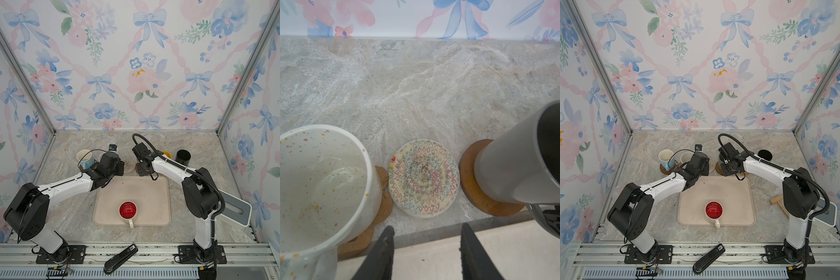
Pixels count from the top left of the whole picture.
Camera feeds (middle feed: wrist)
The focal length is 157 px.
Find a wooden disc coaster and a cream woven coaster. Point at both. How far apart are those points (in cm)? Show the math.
Wooden disc coaster: pixel (468, 169), depth ≈ 23.3 cm
Cream woven coaster: pixel (424, 178), depth ≈ 22.3 cm
Difference across the image ≈ 6.6 cm
Depth difference = 23.3 − 22.3 = 1.0 cm
Distance = √(difference across the image² + depth difference²) = √(6.6² + 1.0²) = 6.7 cm
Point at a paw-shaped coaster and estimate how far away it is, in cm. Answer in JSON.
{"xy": [383, 206], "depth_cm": 20.2}
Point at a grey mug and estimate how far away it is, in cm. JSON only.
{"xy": [531, 169], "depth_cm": 13.3}
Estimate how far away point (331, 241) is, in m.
0.10
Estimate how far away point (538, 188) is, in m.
0.14
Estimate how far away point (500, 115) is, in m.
0.30
